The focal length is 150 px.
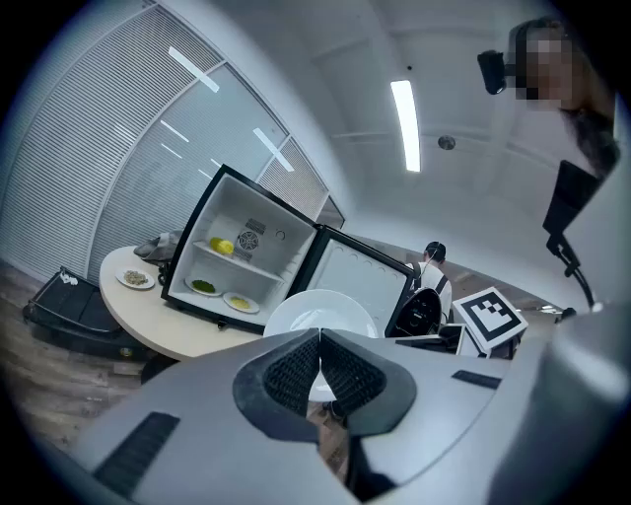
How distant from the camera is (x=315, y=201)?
7.595 ft

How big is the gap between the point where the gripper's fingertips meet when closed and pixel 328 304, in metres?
0.126

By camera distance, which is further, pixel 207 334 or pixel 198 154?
pixel 198 154

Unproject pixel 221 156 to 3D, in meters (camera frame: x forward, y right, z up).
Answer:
(1.127, -0.914, 0.930)

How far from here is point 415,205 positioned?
2.432 meters

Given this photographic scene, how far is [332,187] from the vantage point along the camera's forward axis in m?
2.439

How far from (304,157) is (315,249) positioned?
1.852 meters

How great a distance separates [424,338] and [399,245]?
8.891 feet

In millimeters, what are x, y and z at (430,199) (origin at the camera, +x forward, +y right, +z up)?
(2274, 2088, 997)

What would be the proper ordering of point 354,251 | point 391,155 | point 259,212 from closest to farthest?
point 354,251 < point 259,212 < point 391,155

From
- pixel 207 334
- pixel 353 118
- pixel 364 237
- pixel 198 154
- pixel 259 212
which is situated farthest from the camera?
pixel 364 237

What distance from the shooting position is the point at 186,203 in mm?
1063

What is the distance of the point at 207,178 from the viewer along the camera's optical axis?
3.666 ft

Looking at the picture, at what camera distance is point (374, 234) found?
2.799 metres

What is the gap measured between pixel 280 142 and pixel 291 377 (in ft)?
6.683

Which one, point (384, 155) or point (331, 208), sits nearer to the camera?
point (384, 155)

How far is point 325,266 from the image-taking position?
1.718 ft

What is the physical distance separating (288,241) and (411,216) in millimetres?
2638

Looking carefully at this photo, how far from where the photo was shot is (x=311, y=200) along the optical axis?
7.336 ft

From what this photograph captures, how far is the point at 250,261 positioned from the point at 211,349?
1.323 ft

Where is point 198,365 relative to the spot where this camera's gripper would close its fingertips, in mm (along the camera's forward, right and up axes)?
(-61, -63, 1)

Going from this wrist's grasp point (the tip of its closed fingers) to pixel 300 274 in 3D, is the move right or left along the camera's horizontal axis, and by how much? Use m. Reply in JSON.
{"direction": "left", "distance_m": 0.069}

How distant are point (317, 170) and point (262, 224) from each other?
5.938 ft

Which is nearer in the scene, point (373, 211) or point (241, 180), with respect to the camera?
point (241, 180)

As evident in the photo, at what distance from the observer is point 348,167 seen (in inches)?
99.04

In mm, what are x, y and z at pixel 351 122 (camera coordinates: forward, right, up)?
(1810, 523, 2000)

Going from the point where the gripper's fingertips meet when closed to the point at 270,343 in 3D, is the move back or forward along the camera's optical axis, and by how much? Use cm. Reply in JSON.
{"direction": "back", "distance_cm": 3.0}
